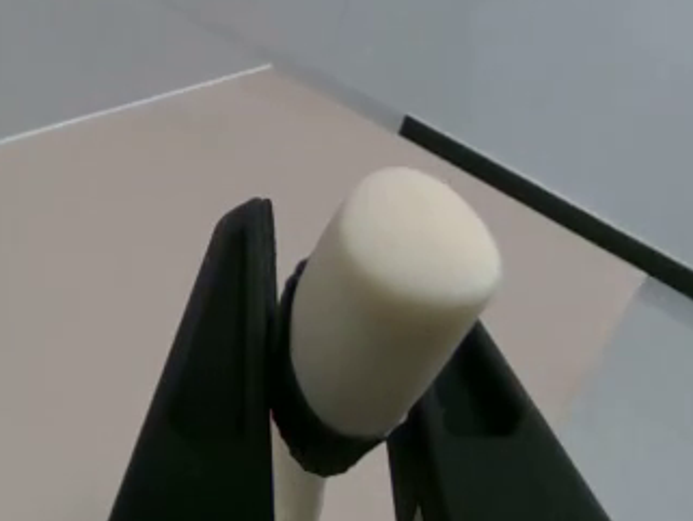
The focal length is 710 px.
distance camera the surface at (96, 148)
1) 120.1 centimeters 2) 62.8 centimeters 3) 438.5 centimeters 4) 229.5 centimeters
2) 62.8 centimeters

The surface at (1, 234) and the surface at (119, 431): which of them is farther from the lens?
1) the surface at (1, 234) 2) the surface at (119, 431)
1) the surface at (1, 234)

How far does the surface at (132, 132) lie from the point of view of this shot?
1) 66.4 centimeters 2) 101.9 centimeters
1) 66.4 centimeters

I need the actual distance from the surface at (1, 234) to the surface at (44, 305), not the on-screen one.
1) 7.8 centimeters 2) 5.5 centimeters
1) 7.8 centimeters

